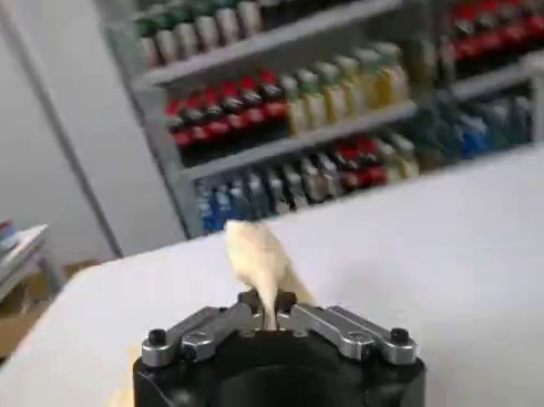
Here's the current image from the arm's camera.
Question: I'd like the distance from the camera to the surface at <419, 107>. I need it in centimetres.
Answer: 130.4

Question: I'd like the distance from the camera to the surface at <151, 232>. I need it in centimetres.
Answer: 209.8

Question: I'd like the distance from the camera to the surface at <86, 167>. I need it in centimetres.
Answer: 192.5

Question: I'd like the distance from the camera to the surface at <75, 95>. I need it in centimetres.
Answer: 178.7

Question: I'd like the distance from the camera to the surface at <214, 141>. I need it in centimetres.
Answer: 132.9

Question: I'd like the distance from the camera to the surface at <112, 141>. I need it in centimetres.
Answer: 188.2

